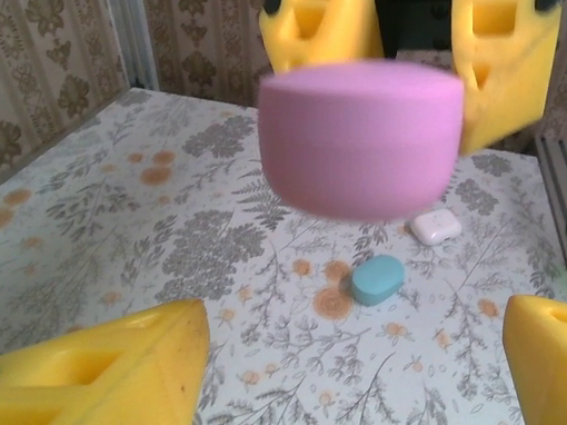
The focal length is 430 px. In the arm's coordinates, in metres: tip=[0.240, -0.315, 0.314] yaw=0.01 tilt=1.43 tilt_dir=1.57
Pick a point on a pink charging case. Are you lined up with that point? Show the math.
Pink charging case: pixel (359, 136)
Spot straight below the gripper: (355, 317)
Offset right in the picture: about -0.002 m
Offset up in the picture: about 0.002 m
Picture right, in the arm's axes = (cos(yaw), sin(yaw)) = (cos(0.01), sin(0.01)) = (1.000, 0.010)
Picture up, in the arm's axes = (-sin(yaw), cos(yaw)) = (-0.010, 1.000)
Move = offset right * picture right + offset up * picture up = -0.002 * (1.000, 0.010) + 0.002 * (-0.010, 1.000) = (-0.002, 0.002) m
Goal = tip + move = (0.240, -0.315) + (-0.002, 0.002) = (0.238, -0.313) m
Length of the move = sqrt((-0.002)^2 + 0.002^2) = 0.003 m
Lined up (within 0.02 m)? 0.003 < 0.02, so yes
